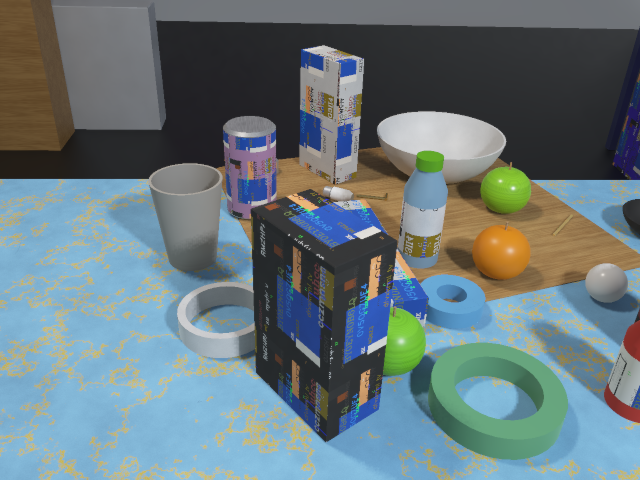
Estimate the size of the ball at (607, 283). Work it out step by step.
Real size ≈ 4.2 cm
Edge pixels: (592, 268), (621, 297)
Size in pixels = √((621 − 592)² + (297 − 268)²) = 41 px
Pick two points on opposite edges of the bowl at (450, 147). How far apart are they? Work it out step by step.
Real size ≈ 18.6 cm
Edge pixels: (378, 134), (497, 157)
Size in pixels = √((497 − 378)² + (157 − 134)²) = 121 px
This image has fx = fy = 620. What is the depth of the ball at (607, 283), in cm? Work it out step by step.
Distance = focal length × real size ÷ size in pixels = 620 × 4.2 ÷ 41 = 63.5 cm
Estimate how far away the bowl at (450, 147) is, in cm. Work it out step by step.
Distance = focal length × real size ÷ size in pixels = 620 × 18.6 ÷ 121 = 95.3 cm
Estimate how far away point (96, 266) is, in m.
0.72
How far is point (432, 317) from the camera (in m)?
0.64
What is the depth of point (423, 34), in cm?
478.1
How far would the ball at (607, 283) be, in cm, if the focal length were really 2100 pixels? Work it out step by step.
Distance = focal length × real size ÷ size in pixels = 2100 × 4.2 ÷ 41 = 215.1 cm
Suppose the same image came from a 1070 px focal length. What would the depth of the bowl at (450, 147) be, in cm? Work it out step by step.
Distance = focal length × real size ÷ size in pixels = 1070 × 18.6 ÷ 121 = 164.5 cm
